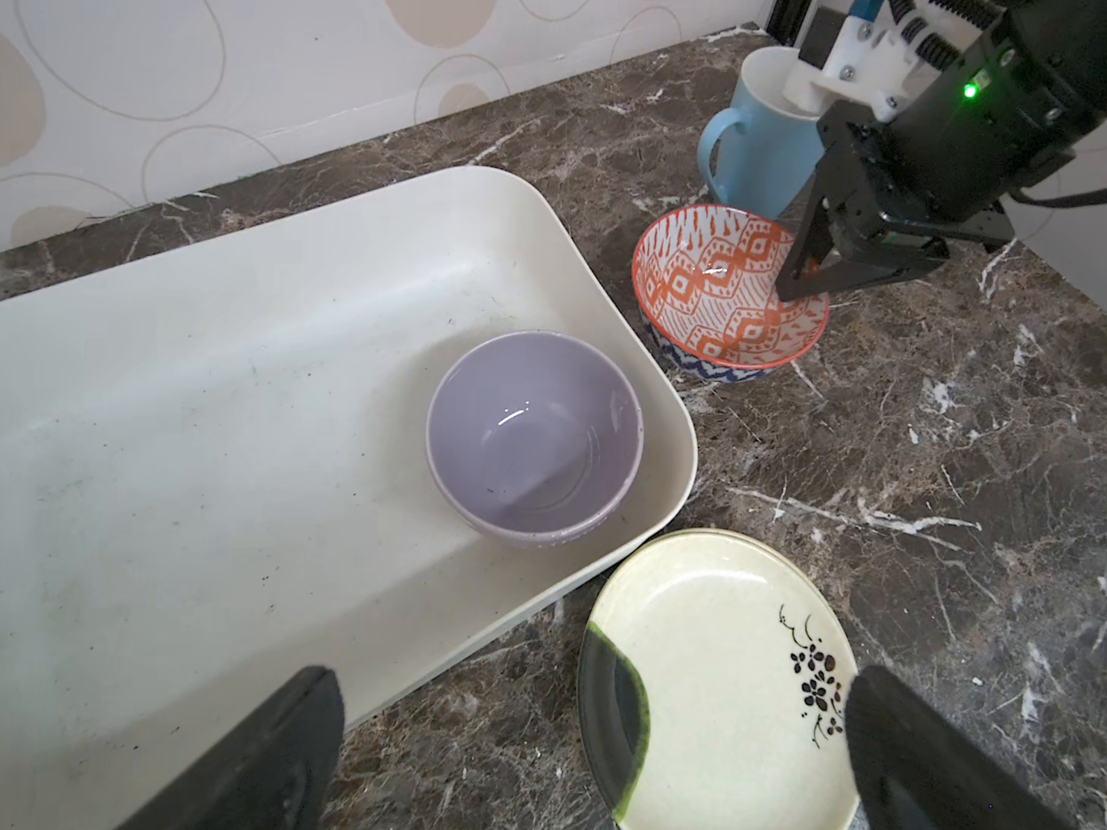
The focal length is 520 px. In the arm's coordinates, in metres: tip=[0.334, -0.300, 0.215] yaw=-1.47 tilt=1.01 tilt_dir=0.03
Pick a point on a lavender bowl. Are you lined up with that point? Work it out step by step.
Lavender bowl: at (534, 429)
Spot straight below the gripper: (548, 724)
Gap right in the image ≈ -0.015 m
Gap up in the image ≈ 0.148 m
Image right, in the arm's axes = (cos(yaw), sin(yaw)) = (cos(-1.47), sin(-1.47)) = (0.101, -0.995)
Image up, in the arm's axes = (-sin(yaw), cos(yaw)) = (0.995, 0.101)
Move = gap right × image right + gap up × image up = -0.015 × (0.101, -0.995) + 0.148 × (0.995, 0.101) = (0.146, 0.030) m
New position = tip + move = (0.334, -0.300) + (0.146, 0.030) = (0.480, -0.270) m
Length of the move = √(0.146² + 0.030²) = 0.149 m
Lined up (within 0.02 m)? 0.149 ≥ 0.02, so no
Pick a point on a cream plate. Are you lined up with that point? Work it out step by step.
Cream plate: at (718, 668)
Spot straight below the gripper: (548, 724)
Gap right in the image ≈ 0.091 m
Gap up in the image ≈ 0.024 m
Image right, in the arm's axes = (cos(yaw), sin(yaw)) = (cos(-1.47), sin(-1.47)) = (0.101, -0.995)
Image up, in the arm's axes = (-sin(yaw), cos(yaw)) = (0.995, 0.101)
Move = gap right × image right + gap up × image up = 0.091 × (0.101, -0.995) + 0.024 × (0.995, 0.101) = (0.033, -0.088) m
New position = tip + move = (0.334, -0.300) + (0.033, -0.088) = (0.367, -0.388) m
Length of the move = √(0.033² + (-0.088)²) = 0.094 m
Lined up (within 0.02 m)? 0.094 ≥ 0.02, so no
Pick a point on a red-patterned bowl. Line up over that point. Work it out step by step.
Red-patterned bowl: at (713, 253)
Spot straight below the gripper: (548, 724)
Gap right in the image ≈ 0.100 m
Gap up in the image ≈ 0.257 m
Image right, in the arm's axes = (cos(yaw), sin(yaw)) = (cos(-1.47), sin(-1.47)) = (0.101, -0.995)
Image up, in the arm's axes = (-sin(yaw), cos(yaw)) = (0.995, 0.101)
Move = gap right × image right + gap up × image up = 0.100 × (0.101, -0.995) + 0.257 × (0.995, 0.101) = (0.266, -0.074) m
New position = tip + move = (0.334, -0.300) + (0.266, -0.074) = (0.600, -0.374) m
Length of the move = √(0.266² + (-0.074)²) = 0.276 m
Lined up already (within 0.02 m)? 0.276 ≥ 0.02, so no
